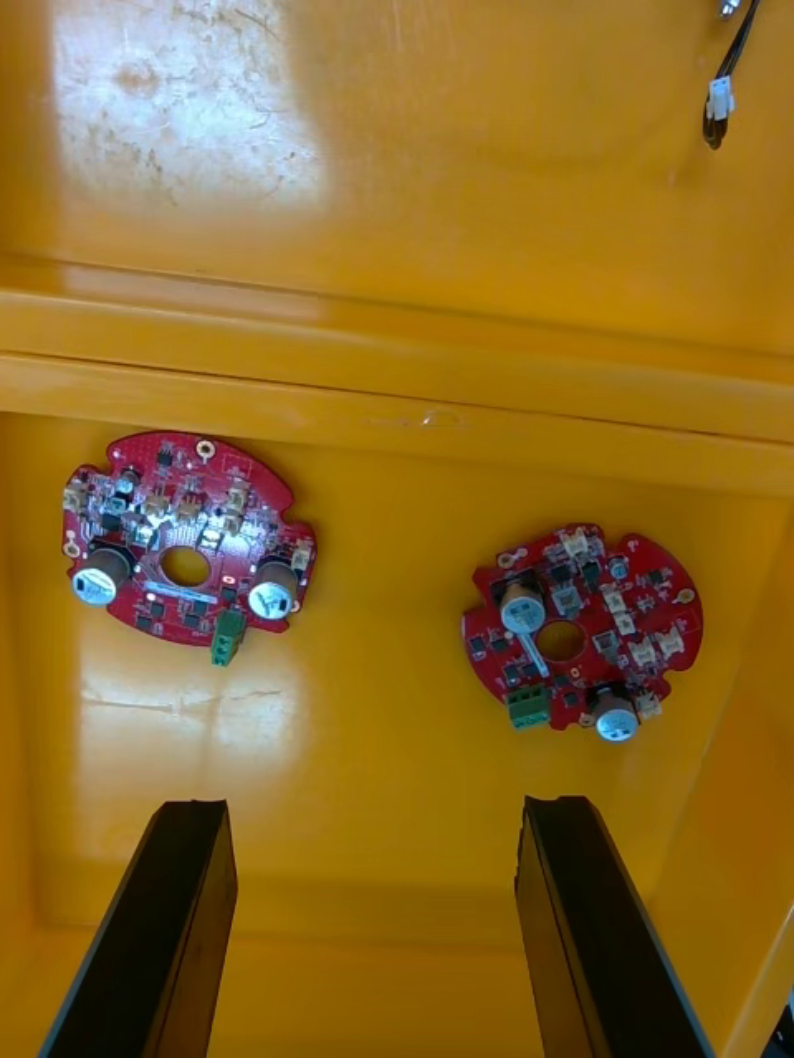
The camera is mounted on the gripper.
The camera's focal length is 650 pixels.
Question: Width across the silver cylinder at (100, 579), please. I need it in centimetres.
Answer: roughly 1.5 centimetres

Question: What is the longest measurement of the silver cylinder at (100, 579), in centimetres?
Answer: roughly 2.1 centimetres

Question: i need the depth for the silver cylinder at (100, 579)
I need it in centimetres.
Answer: roughly 22.8 centimetres

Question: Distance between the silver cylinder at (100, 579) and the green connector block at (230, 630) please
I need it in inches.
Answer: roughly 2.0 inches

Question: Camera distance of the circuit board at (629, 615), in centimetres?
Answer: roughly 24.7 centimetres

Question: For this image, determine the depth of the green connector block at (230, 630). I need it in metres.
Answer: roughly 0.247 metres

